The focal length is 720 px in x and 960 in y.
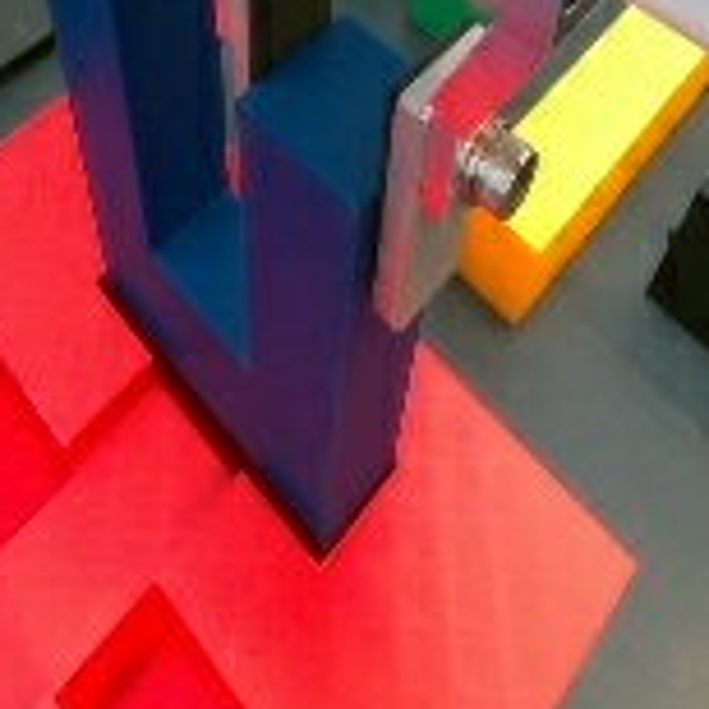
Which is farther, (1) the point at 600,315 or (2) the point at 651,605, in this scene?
(1) the point at 600,315

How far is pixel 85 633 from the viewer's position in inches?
7.63

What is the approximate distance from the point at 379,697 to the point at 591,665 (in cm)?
9.9

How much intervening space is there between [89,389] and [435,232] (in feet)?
0.424

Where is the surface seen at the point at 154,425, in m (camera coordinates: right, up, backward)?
(-0.063, -0.017, -0.223)

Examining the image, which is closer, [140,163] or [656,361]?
[140,163]

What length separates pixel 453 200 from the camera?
0.120 meters

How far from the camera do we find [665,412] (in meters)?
0.296

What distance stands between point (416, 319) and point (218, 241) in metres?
0.066

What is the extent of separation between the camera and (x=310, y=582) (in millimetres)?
197

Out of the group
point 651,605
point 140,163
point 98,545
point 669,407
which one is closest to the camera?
point 140,163

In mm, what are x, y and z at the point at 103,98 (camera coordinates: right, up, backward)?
(-63, 48, -177)

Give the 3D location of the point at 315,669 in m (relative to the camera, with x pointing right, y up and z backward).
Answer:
(-0.010, -0.062, -0.187)

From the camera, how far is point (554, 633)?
0.197 m

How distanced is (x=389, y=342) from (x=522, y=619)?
0.074m

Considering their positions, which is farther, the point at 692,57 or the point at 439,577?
the point at 692,57

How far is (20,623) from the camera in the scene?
7.60 inches

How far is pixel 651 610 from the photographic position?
260mm

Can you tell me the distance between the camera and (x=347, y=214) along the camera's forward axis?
128mm

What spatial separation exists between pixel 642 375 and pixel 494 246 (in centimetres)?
7.3

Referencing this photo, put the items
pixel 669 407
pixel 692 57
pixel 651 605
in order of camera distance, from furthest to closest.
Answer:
pixel 692 57, pixel 669 407, pixel 651 605

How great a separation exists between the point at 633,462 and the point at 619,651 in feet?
0.189

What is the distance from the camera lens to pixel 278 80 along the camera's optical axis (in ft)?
0.461
